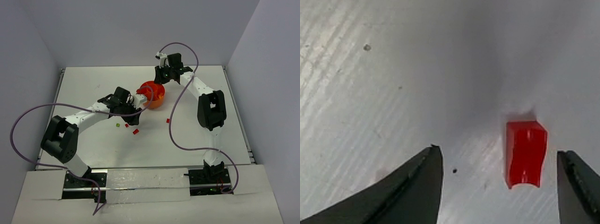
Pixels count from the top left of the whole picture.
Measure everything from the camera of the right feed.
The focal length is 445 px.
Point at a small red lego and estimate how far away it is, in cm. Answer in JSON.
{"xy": [524, 153], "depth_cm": 21.1}
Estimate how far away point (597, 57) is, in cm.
22.0
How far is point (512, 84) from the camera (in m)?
0.21
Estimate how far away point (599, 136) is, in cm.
23.0
